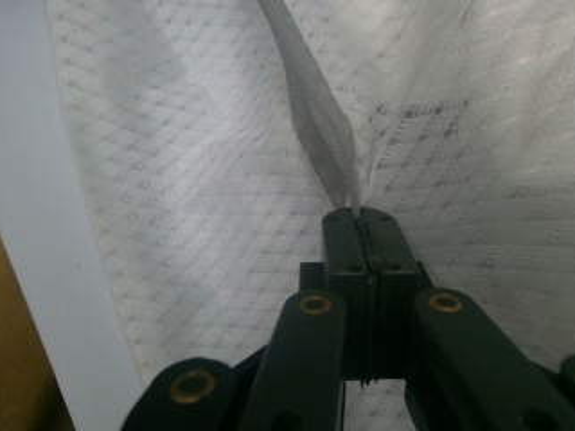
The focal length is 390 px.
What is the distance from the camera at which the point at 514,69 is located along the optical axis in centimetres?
13.3

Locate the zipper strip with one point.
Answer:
(318, 117)

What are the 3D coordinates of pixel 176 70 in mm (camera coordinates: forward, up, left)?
(147, 53, 40)

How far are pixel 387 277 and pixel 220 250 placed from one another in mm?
69

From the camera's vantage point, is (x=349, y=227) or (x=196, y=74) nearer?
(x=349, y=227)

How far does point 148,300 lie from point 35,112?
0.085 m

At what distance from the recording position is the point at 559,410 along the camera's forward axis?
0.148 ft

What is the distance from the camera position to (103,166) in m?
0.144

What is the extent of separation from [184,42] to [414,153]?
0.093m

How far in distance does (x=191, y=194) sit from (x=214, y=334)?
1.86 inches

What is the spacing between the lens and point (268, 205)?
0.133 m

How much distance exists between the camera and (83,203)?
142 mm

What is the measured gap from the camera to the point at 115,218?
13.9 centimetres

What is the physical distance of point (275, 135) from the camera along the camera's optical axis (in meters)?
0.129

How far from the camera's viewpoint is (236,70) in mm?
143

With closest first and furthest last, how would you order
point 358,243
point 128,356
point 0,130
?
point 358,243 → point 128,356 → point 0,130

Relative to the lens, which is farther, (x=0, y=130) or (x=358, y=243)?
(x=0, y=130)

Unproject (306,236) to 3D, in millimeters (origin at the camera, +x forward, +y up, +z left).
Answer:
(119, -6, -6)
